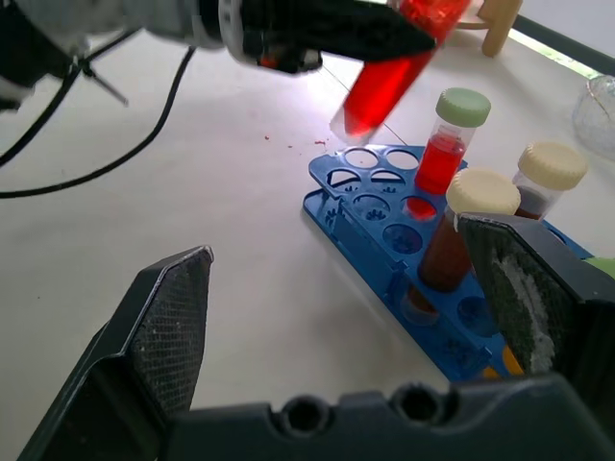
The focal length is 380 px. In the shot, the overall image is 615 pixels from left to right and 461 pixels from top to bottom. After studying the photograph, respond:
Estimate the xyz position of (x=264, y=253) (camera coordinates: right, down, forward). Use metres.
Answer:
(-0.030, 0.018, 0.296)

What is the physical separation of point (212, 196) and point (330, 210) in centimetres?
10.3

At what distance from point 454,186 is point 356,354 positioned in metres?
0.127

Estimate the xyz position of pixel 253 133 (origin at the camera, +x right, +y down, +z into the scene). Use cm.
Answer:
(-5.3, -10.1, 40.1)

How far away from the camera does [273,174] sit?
362 millimetres

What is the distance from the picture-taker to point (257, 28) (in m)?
0.186

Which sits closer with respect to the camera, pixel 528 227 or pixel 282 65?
pixel 528 227

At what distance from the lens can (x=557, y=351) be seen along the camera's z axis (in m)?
0.063

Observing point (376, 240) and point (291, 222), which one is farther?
point (291, 222)

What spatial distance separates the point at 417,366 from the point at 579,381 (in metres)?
0.203

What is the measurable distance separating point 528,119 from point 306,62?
16.29 inches

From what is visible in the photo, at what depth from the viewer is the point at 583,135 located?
0.457 m

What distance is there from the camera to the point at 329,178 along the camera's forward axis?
296 millimetres

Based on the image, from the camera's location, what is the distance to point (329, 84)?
0.500 m

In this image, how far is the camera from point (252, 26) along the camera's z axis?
18.6 cm

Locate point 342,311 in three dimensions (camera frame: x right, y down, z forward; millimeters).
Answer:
(28, 59, 270)

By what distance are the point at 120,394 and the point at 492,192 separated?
181 mm

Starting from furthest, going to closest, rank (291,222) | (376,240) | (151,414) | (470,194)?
(291,222)
(376,240)
(470,194)
(151,414)

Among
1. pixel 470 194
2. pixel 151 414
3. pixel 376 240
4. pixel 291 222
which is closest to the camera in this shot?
pixel 151 414

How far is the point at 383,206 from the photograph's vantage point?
278mm

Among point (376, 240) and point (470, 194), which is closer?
point (470, 194)

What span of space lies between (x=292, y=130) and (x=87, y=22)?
0.237 m

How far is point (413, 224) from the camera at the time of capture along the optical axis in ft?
0.856
